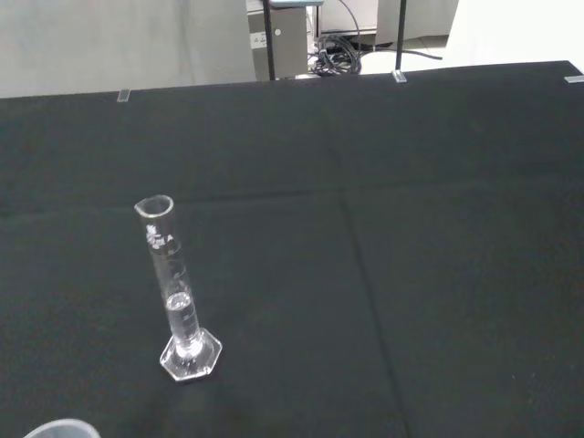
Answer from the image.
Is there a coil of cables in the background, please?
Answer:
Yes, a coil of dark cables is visible behind the table.
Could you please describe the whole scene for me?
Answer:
A clear graduated cylinder with a hexagonal base stands on a large surface covered in dark cloth, with some clear liquid inside it. The rim of a pale, round object peeks in at the bottom left edge. Beyond the table are pale grey and white surfaces, dark upright poles and a coil of dark cables.
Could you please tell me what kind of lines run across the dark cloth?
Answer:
Straight fold creases
Along the viewing direction, how far away is the point located at <91, 41> in cm?
Answer:
It's roughly 209.2 cm from the lens.
